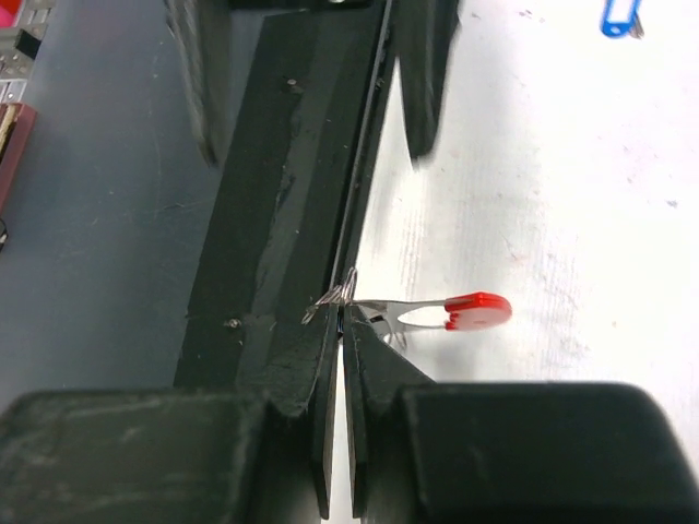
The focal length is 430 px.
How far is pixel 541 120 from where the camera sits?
13.36 inches

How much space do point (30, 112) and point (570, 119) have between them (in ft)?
2.076

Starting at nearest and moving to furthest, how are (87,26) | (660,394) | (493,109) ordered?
(660,394) < (493,109) < (87,26)

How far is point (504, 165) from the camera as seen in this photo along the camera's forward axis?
34.1 cm

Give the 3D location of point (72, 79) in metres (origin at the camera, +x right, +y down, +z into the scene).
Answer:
(-0.360, -0.238, 0.557)

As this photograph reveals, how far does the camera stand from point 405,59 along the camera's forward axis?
0.135m

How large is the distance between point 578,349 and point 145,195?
0.433m

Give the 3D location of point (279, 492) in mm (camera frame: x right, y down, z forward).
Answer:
(-8, 27, 50)

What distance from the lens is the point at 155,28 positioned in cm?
52.7

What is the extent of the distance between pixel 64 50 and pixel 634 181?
0.690 meters

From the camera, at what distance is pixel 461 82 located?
1.217 ft

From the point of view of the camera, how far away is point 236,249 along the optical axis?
405 mm

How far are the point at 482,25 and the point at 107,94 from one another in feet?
1.449

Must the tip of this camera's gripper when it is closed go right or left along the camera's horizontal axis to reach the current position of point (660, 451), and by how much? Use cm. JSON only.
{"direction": "right", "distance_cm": 2.5}

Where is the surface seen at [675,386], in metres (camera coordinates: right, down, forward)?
(0.208, 0.080, 0.269)

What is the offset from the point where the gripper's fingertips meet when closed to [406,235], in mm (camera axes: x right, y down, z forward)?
(52, -39, 204)

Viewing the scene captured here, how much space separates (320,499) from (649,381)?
28.4 centimetres

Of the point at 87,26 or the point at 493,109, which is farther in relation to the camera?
the point at 87,26

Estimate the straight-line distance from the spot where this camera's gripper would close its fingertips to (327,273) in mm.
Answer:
221

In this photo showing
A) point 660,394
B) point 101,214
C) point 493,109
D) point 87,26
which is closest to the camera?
point 660,394

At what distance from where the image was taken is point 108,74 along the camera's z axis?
534 millimetres

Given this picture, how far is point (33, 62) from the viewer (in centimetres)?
59.6

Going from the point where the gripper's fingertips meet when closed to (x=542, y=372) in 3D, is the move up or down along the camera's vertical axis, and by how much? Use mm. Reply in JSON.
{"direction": "down", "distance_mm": 59}

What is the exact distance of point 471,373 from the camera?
0.311 meters

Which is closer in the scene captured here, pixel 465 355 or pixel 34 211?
pixel 465 355

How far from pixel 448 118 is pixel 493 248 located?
12.2 cm

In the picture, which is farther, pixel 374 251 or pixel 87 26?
pixel 87 26
